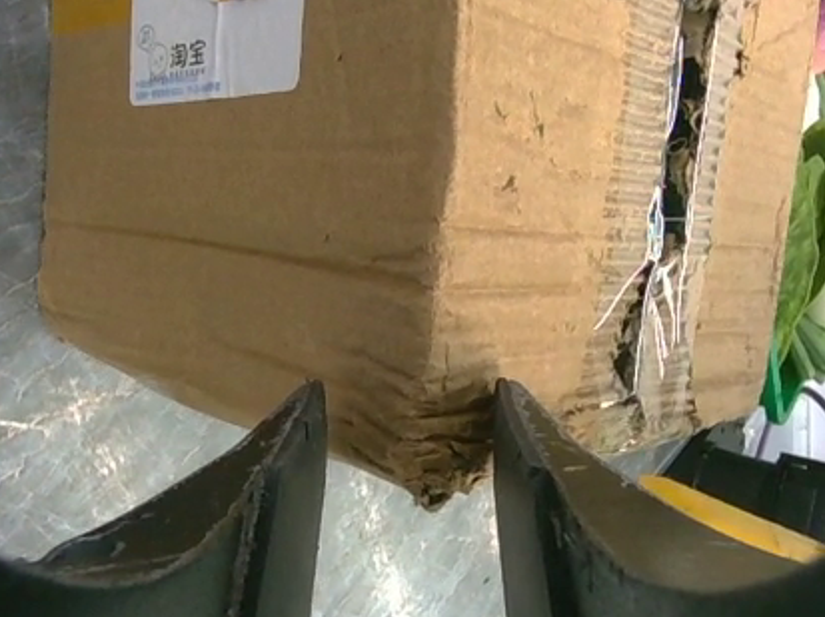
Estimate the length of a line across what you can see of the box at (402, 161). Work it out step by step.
Real span ≈ 22.7 cm
Endpoints: (48, 161), (794, 161)
Span in the image = 794 − 48 = 746 px
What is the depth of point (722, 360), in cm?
22.7
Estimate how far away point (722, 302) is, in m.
0.221
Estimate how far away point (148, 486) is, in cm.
29.0
